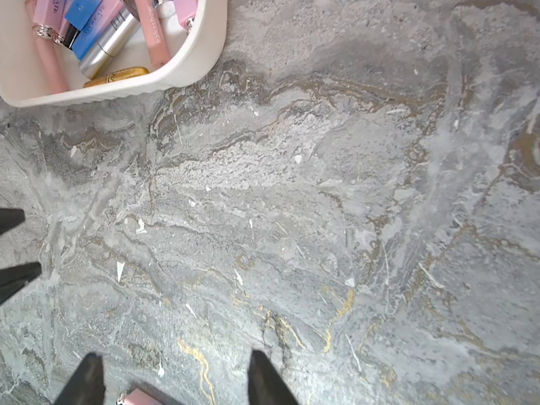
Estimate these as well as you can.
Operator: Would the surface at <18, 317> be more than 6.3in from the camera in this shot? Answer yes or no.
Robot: yes
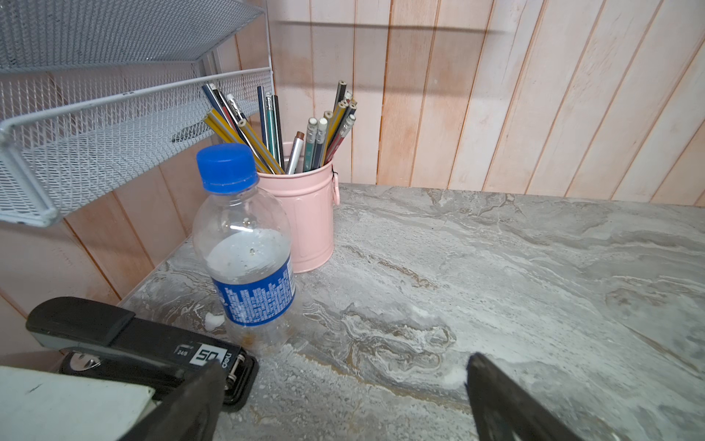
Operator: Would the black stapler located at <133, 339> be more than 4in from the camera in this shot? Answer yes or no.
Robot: yes
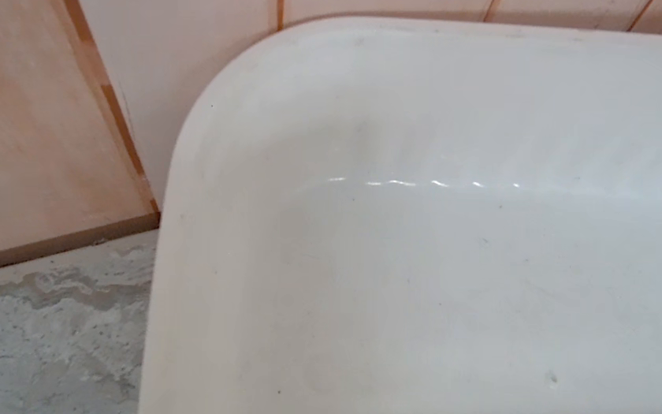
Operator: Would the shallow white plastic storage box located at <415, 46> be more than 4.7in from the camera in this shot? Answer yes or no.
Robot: yes
